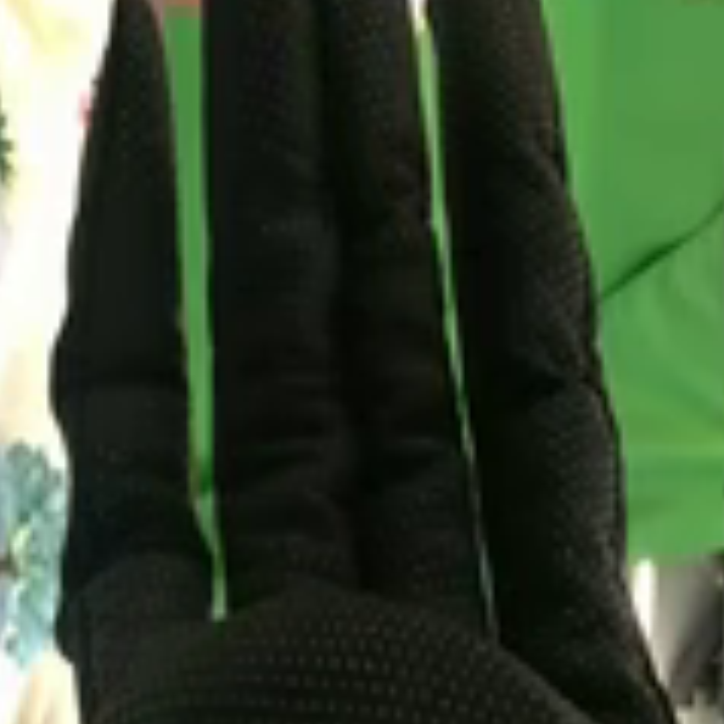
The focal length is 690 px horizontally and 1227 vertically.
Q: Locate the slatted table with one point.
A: This photo doesn't show any slatted table.
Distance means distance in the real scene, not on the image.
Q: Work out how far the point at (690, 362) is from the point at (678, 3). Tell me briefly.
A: Straight line: 0.41 meters.
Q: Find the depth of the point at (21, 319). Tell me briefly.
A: About 0.26 meters.
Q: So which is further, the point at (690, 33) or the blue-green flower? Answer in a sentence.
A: The point at (690, 33), it's more distant.
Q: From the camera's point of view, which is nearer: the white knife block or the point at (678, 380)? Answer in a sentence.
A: There isn't a white knife block in this view.
